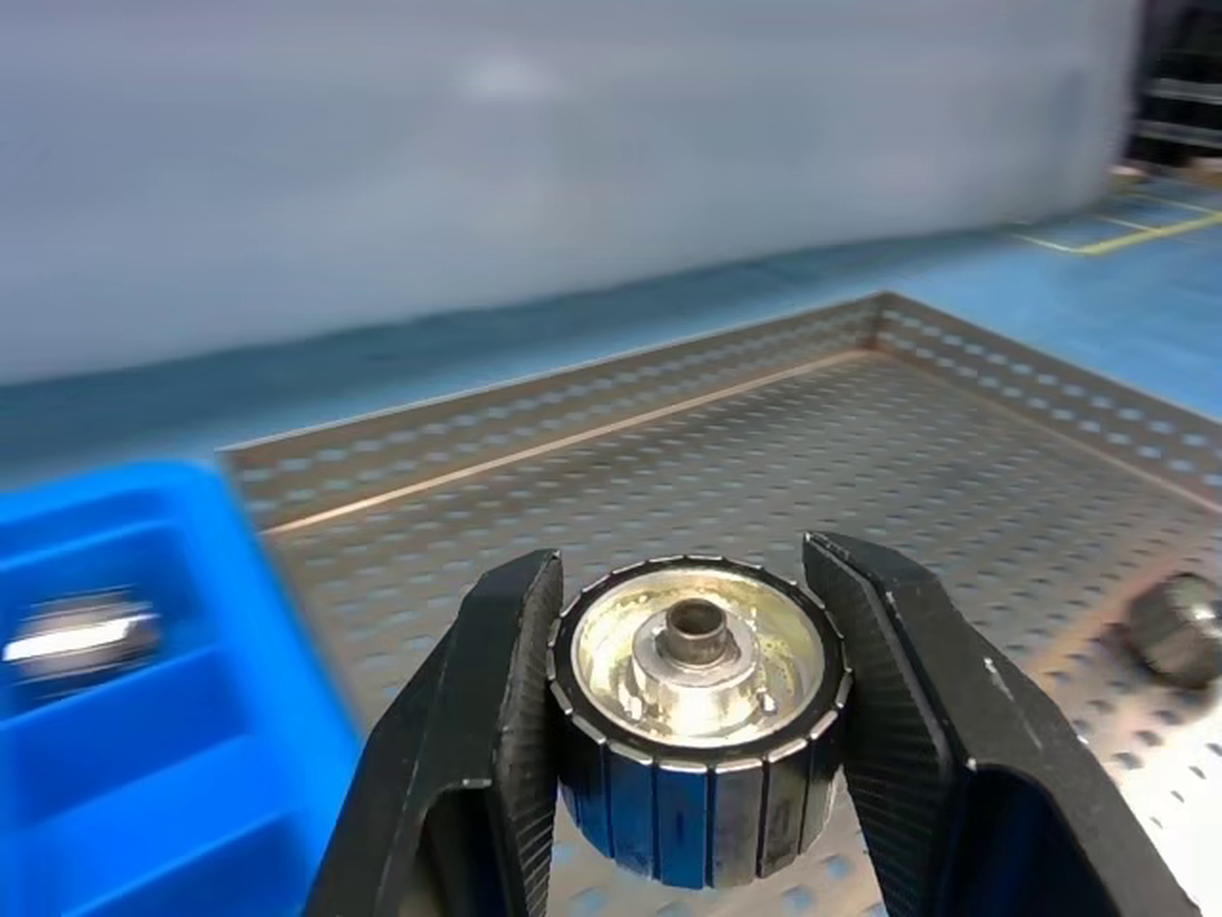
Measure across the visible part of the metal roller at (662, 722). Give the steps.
True size ≈ 2.8 cm
Edge pixels: (562, 722), (842, 722)
Apparent size = 842 - 562 = 280 px
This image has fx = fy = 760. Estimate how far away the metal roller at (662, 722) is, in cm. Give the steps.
Depth = focal length · true size / apparent size = 760 · 2.8 / 280 = 7.6 cm
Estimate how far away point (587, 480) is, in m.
0.37
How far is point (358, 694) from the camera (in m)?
0.25
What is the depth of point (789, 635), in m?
0.09
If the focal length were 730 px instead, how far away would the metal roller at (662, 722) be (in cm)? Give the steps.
Depth = focal length · true size / apparent size = 730 · 2.8 / 280 = 7.3 cm
